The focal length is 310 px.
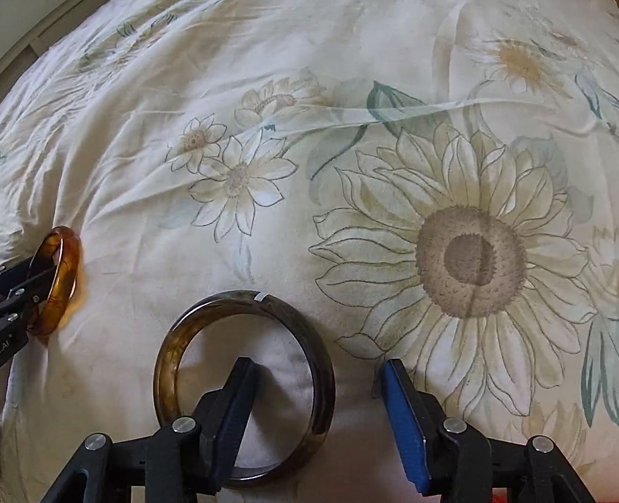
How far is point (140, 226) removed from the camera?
147mm

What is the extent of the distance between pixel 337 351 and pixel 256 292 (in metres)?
0.037

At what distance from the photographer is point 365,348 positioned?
109 mm

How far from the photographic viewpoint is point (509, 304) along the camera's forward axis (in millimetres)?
107

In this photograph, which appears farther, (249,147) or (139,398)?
(249,147)

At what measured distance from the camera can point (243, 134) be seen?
159mm

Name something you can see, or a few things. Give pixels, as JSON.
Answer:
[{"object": "dark smoky bangle", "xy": [307, 341]}]

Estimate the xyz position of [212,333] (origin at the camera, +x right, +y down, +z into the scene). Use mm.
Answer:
(-39, 32, 115)

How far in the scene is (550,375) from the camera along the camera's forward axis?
0.092 m

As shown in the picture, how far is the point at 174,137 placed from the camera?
0.553ft

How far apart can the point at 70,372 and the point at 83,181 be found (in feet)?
0.396

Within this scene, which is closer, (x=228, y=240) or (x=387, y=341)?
(x=387, y=341)

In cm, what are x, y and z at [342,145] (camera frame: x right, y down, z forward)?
(1.6, -5.2, 14.4)

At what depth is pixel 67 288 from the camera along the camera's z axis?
0.136m

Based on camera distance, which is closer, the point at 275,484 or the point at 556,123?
the point at 275,484

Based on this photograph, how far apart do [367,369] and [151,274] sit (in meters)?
0.107

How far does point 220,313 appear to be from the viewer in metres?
0.114

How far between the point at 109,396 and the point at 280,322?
0.100m
